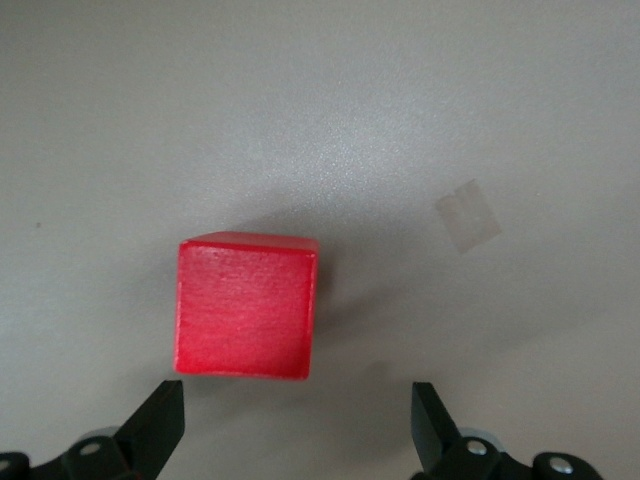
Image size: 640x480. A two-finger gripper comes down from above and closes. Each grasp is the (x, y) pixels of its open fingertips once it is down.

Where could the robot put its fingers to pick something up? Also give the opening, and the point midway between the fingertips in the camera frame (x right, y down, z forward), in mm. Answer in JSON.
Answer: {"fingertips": [[170, 298], [342, 279]], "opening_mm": 75, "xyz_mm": [-29, 20, 168]}

